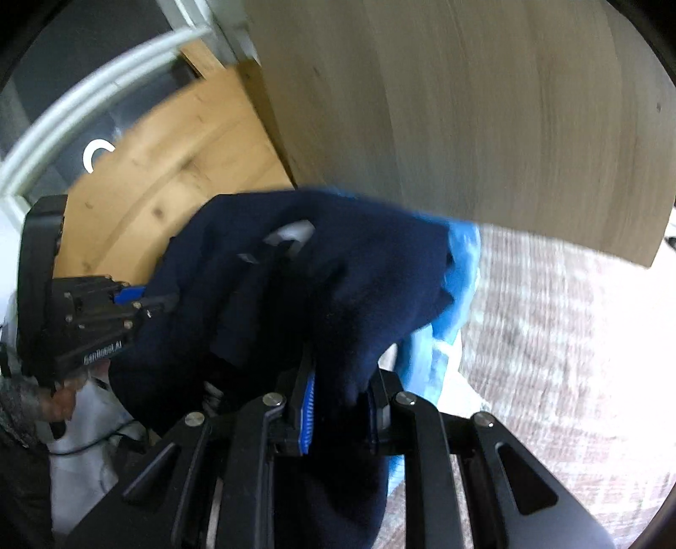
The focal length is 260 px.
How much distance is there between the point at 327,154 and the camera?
1.042ft

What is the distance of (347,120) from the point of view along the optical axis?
0.271 meters

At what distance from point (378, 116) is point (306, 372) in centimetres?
28.0

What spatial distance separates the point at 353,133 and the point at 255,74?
17.3cm

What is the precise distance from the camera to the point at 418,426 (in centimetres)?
6.2

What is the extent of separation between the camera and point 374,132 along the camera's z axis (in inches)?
10.56

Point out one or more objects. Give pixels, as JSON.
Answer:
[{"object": "pale patterned rug", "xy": [571, 359]}, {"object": "light blue cloth", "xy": [461, 287]}]

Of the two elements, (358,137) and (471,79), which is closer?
(471,79)

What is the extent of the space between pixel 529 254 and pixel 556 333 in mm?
98

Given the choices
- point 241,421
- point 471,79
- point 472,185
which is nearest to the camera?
point 241,421

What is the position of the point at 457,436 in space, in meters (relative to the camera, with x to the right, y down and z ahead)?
(0.036, 0.047, 0.063)

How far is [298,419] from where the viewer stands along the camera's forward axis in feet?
0.231

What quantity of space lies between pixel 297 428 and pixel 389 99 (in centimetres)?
30.2

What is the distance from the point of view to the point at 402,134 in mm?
256

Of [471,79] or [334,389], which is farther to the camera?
[471,79]

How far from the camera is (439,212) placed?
11.83 inches

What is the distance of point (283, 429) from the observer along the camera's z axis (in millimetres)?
68

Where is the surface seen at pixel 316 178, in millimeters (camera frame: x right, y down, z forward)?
(-31, -149, 352)
